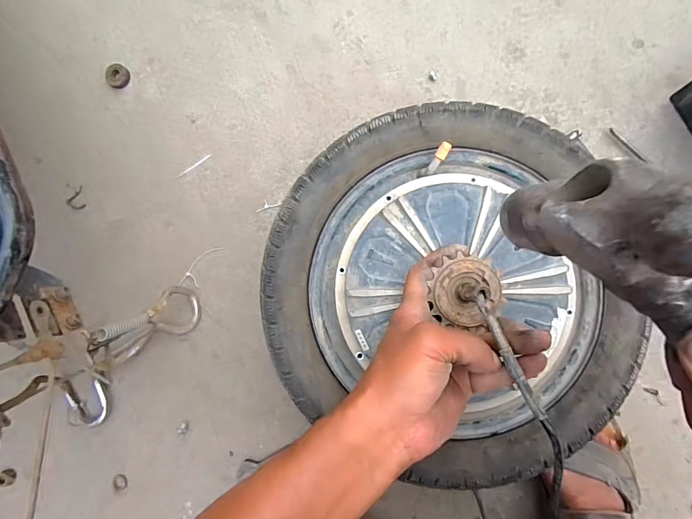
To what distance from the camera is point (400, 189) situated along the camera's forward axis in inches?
14.36

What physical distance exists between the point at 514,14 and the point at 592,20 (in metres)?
0.098

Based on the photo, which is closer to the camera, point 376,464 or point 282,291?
point 376,464

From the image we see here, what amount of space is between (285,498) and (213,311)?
0.372 metres

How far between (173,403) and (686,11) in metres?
0.860

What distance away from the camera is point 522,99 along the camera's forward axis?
1.712ft

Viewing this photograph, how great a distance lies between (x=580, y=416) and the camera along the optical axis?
0.347 meters

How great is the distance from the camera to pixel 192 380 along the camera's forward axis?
55.5 centimetres

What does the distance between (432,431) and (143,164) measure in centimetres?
55.7

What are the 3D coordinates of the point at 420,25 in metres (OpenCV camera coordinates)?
(0.104, -0.328, 0.544)

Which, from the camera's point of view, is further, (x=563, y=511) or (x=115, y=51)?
(x=115, y=51)

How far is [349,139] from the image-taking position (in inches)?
14.49

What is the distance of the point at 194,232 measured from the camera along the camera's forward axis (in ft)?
1.906

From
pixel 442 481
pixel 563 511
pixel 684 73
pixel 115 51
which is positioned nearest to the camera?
pixel 442 481

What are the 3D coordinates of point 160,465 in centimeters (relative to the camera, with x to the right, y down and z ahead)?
(-27.2, 30.2, 56.8)

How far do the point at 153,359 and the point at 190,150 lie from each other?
0.311 metres

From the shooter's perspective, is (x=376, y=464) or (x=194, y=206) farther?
(x=194, y=206)

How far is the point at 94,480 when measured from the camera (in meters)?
0.579

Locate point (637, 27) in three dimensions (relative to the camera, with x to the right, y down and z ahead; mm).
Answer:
(380, -302, 505)

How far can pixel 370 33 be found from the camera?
1.814 ft

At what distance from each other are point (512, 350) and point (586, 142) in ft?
1.258

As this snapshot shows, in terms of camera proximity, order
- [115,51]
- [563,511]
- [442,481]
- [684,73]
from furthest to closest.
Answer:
[115,51] > [684,73] > [563,511] > [442,481]

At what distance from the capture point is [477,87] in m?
0.530
